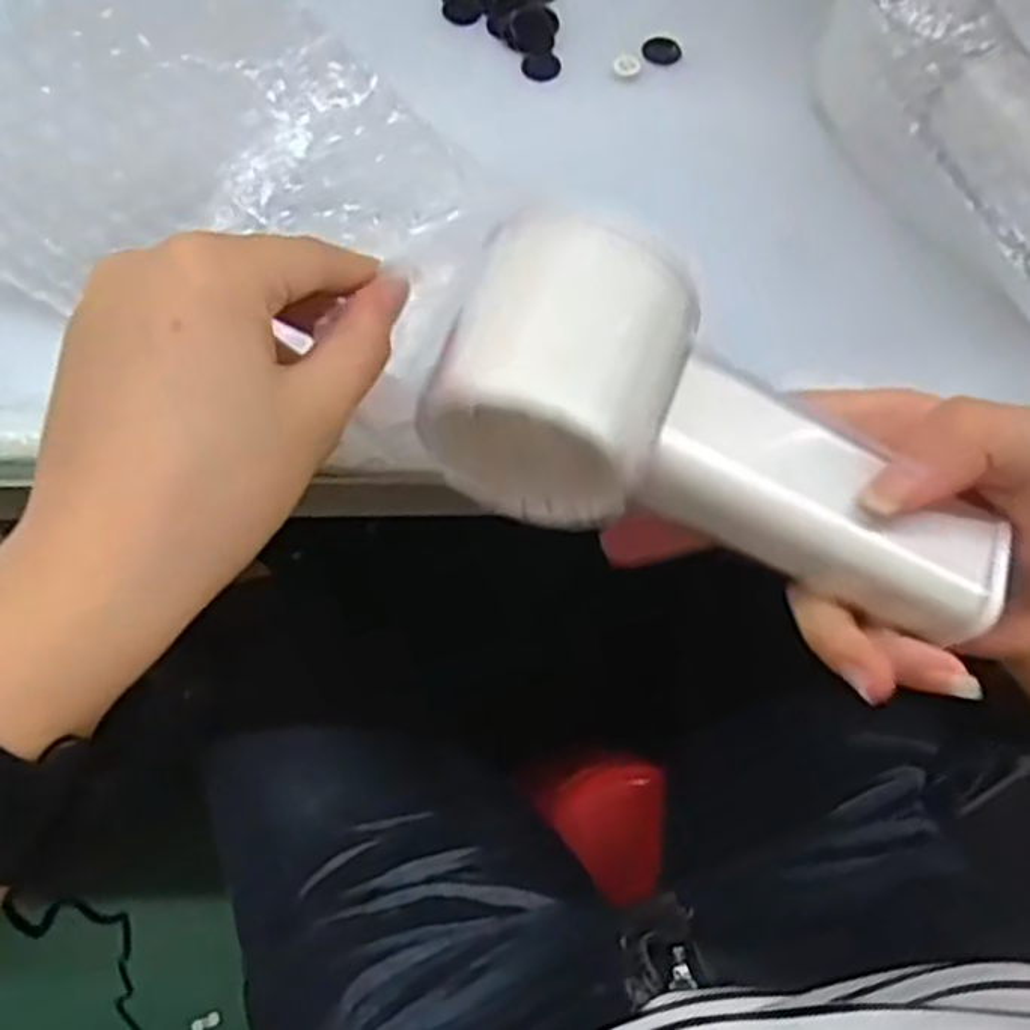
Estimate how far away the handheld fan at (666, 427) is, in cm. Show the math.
Opposite edges: (452, 322), (1007, 577)
True size ≈ 15.5 cm
Apparent size = sqrt((1007 - 452)^2 + (577 - 322)^2) = 611 px
Focal length ≈ 980 px
Depth = focal length * true size / apparent size = 980 * 15.5 / 611 = 24.9 cm
